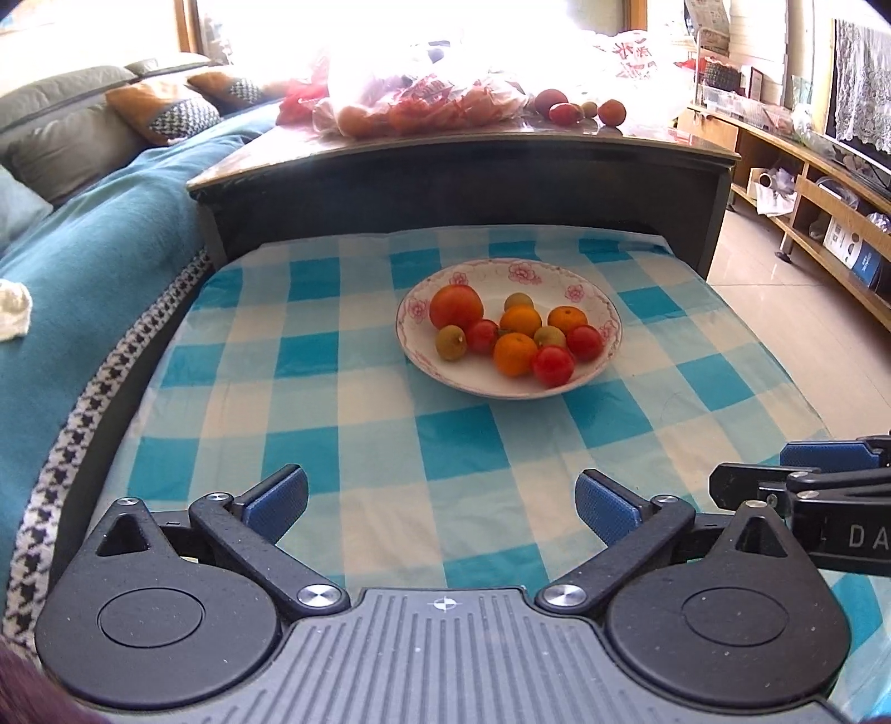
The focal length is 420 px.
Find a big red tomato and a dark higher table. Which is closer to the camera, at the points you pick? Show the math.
Big red tomato: pixel (455, 307), depth ≈ 32.8 cm
Dark higher table: pixel (461, 162), depth ≈ 38.4 cm
Compare the depths: 32.8 < 38.4
Closer: big red tomato
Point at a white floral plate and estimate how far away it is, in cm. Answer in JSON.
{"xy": [603, 311], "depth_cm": 33.3}
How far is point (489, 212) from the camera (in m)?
0.43
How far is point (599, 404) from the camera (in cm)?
29.9
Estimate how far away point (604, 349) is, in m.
0.30
